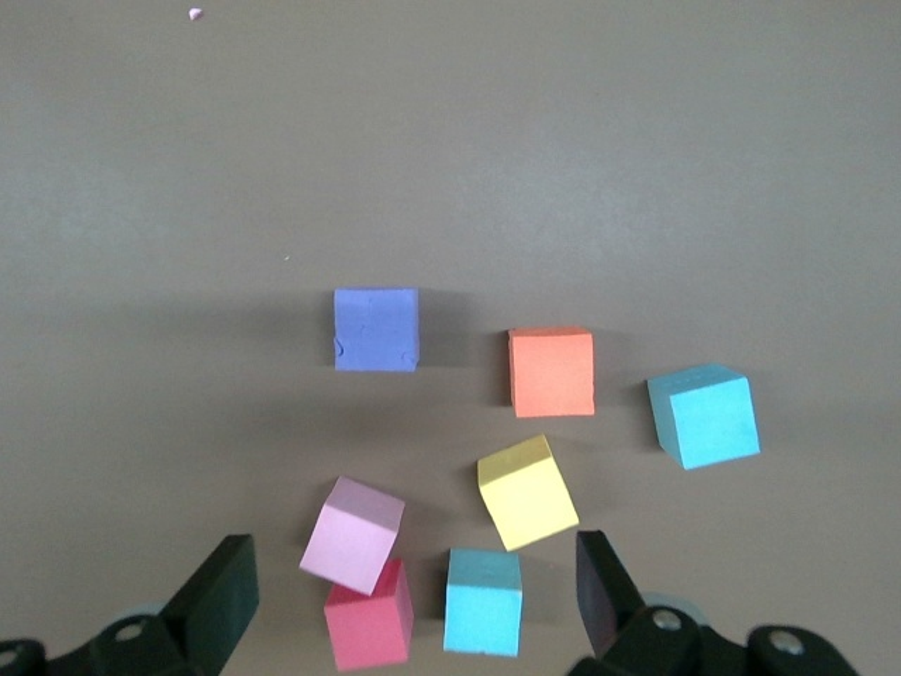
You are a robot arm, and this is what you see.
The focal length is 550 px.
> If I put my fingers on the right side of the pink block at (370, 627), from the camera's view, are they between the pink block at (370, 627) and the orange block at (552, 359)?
yes
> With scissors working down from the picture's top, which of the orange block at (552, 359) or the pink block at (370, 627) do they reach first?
the orange block
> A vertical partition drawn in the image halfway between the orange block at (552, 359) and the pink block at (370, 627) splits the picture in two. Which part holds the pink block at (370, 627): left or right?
left
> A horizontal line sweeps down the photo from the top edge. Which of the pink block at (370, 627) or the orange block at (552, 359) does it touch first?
the orange block
